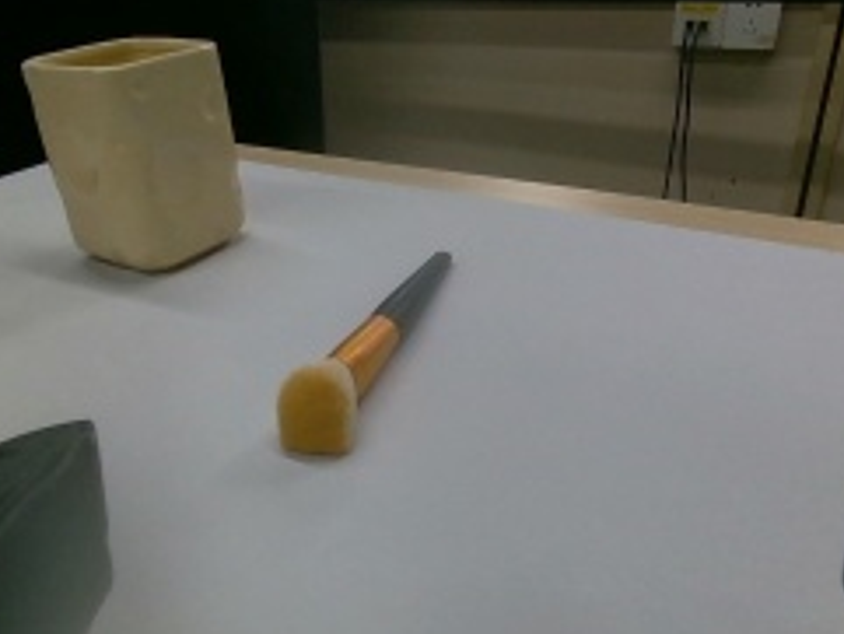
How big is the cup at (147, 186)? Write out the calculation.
Physical size ≈ 13.7 cm
Edges: (114, 38), (165, 268)
Apparent size = √((165 − 114)² + (268 − 38)²) = 236 px
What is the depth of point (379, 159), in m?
1.76
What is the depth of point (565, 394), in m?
0.29
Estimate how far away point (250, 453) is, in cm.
27.5
